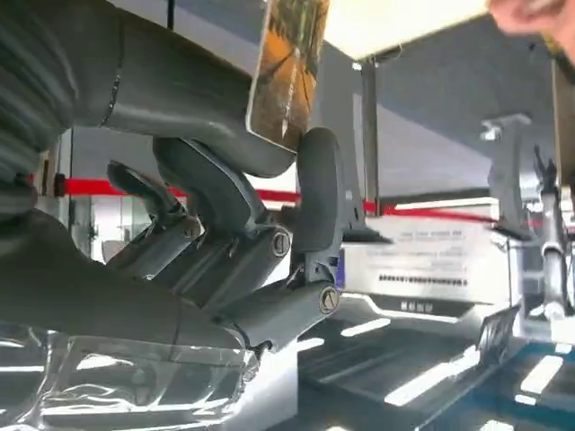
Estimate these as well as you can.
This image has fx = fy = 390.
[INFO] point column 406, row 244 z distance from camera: 670 centimetres
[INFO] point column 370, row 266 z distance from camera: 718 centimetres
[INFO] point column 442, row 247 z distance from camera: 626 centimetres
